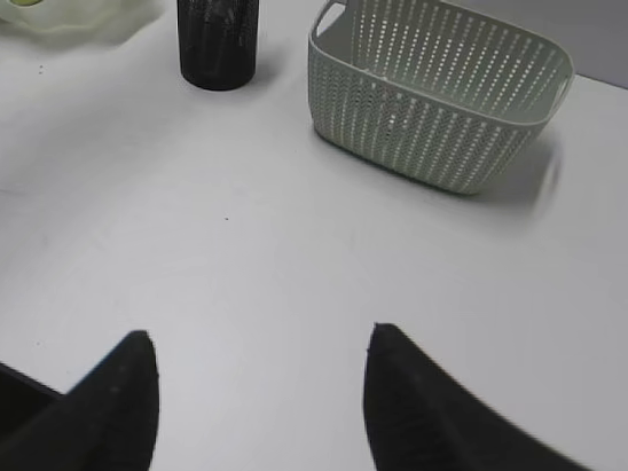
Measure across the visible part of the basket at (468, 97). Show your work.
Physical size ≈ 18.7 cm
Opposite edges: (310, 46), (540, 130)
Apparent size = sqrt((540 - 310)^2 + (130 - 46)^2) = 245 px
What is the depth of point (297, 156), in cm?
50.9
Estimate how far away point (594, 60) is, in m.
0.607
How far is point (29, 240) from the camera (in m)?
0.428
